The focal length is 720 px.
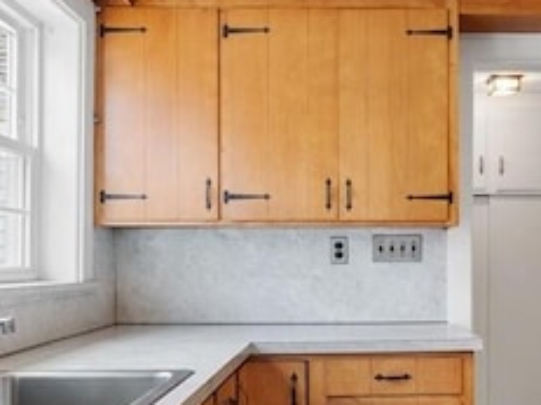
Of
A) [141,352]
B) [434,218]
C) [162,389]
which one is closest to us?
[162,389]

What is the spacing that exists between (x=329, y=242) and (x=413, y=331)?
2.06ft

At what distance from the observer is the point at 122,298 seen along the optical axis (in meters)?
3.24

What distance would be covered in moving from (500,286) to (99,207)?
2.78m

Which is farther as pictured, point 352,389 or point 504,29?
point 504,29

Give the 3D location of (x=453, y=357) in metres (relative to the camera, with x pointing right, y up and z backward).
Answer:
(0.64, -0.54, -2.42)

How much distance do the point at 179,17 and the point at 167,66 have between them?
0.20m

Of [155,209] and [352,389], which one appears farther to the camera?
[155,209]

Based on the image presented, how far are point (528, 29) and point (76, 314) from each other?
7.27 ft

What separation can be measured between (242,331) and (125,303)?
0.66 m

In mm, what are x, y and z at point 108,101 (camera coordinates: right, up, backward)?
(-628, 391, -3027)

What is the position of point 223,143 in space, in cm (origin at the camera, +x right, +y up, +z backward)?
(-17, 22, -294)

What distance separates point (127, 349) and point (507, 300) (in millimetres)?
3043

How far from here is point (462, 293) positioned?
10.0ft

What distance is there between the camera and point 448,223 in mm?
2812

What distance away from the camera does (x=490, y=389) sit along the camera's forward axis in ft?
15.0

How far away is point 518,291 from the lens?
181 inches

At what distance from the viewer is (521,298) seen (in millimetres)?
4598

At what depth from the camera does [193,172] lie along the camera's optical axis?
2952 mm

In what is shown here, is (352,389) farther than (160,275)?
No

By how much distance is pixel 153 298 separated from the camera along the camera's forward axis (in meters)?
3.22

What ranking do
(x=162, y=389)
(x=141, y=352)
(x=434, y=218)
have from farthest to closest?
(x=434, y=218)
(x=141, y=352)
(x=162, y=389)

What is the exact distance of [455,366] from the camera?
2.41 metres
